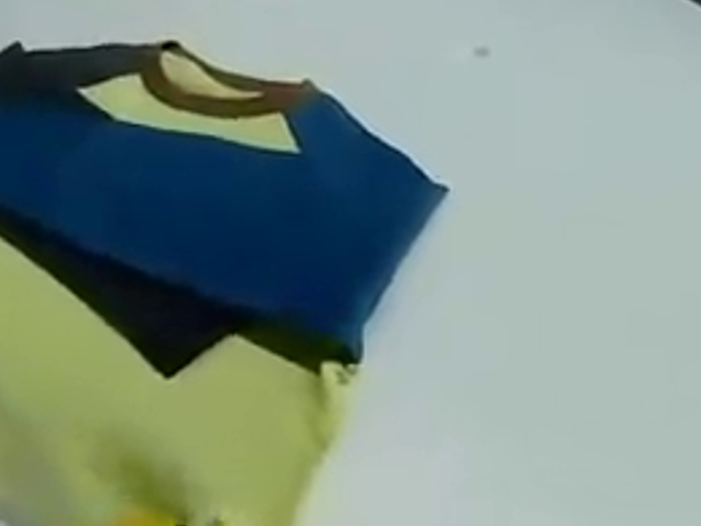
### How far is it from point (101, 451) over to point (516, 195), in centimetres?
About 29.9 centimetres apart.

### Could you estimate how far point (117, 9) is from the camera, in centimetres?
Depth: 45.8 centimetres.

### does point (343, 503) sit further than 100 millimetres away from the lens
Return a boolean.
true

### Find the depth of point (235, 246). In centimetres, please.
Somewhere near 29.4 centimetres.

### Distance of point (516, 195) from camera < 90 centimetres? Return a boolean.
true

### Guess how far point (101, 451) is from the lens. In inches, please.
I'd say 8.7 inches.

